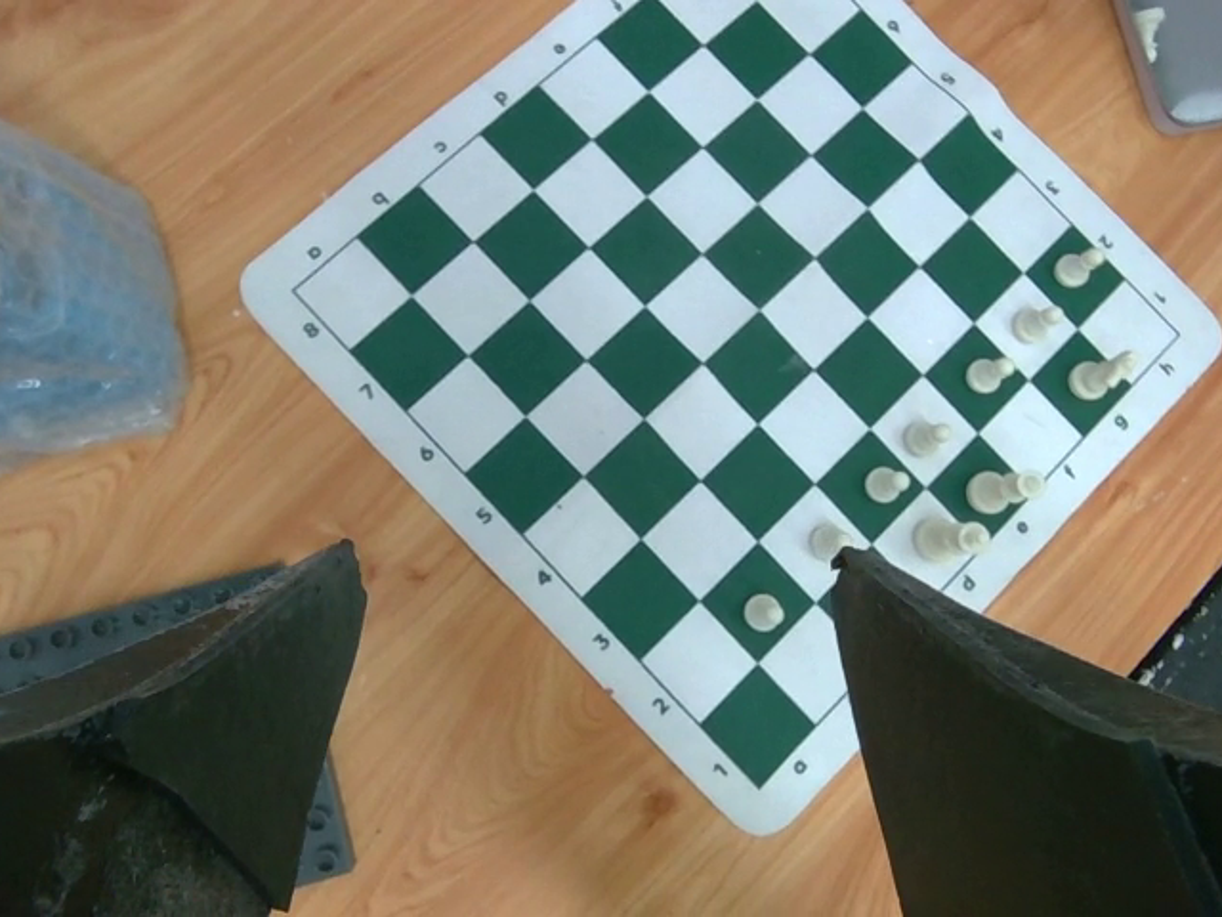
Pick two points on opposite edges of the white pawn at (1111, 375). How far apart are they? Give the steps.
Real size ≈ 2.8 cm
Opposite edges: (1071, 386), (1134, 370)
Apparent size = √((1134 - 1071)² + (386 - 370)²) = 65 px
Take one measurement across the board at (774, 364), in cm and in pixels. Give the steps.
Real size ≈ 33.4 cm
Opposite edges: (491, 73), (997, 593)
Apparent size = √((997 - 491)² + (593 - 73)²) = 726 px
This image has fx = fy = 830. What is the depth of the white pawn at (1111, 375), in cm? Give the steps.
Depth = focal length · real size / apparent size = 830 · 2.8 / 65 = 35.8 cm
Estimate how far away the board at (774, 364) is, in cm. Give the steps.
Depth = focal length · real size / apparent size = 830 · 33.4 / 726 = 38.2 cm
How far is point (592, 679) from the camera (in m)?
0.354
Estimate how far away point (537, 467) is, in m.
0.362
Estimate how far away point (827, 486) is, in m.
0.372
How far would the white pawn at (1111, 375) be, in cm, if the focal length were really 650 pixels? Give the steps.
Depth = focal length · real size / apparent size = 650 · 2.8 / 65 = 28.0 cm
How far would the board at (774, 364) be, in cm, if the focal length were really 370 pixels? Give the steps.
Depth = focal length · real size / apparent size = 370 · 33.4 / 726 = 17.0 cm
